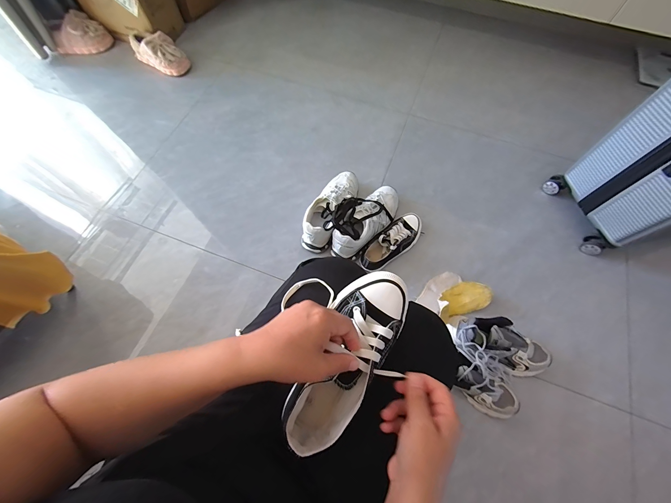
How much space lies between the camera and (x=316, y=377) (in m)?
0.274

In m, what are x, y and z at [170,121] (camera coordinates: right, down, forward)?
(-0.611, -0.484, 1.064)

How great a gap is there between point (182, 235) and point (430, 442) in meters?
0.858

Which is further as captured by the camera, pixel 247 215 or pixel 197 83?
pixel 197 83

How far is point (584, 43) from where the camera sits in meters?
1.368

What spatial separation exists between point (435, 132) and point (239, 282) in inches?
35.07

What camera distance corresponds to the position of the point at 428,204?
97.6cm

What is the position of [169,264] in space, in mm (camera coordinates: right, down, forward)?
(-484, 37, 833)

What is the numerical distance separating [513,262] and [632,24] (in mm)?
1002

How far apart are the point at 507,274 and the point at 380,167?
54.3 cm

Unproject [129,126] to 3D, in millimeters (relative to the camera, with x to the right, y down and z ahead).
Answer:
(-769, -466, 1067)

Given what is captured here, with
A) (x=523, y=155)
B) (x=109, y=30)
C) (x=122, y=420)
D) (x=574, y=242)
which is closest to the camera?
(x=122, y=420)

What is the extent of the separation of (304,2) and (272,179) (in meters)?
1.056

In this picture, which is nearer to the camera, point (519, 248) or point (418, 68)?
point (519, 248)

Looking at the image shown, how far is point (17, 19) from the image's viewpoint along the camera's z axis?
1149 mm

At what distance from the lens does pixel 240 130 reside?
1.056 m

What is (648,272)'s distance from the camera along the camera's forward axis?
3.120 ft

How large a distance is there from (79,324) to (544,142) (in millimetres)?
1634

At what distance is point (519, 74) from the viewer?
1265 mm

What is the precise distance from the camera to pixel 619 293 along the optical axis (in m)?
0.878

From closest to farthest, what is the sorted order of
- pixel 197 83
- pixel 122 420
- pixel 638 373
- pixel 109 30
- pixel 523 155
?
pixel 122 420 < pixel 638 373 < pixel 523 155 < pixel 197 83 < pixel 109 30

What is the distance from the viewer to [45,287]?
0.700 meters

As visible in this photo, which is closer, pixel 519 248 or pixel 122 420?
pixel 122 420
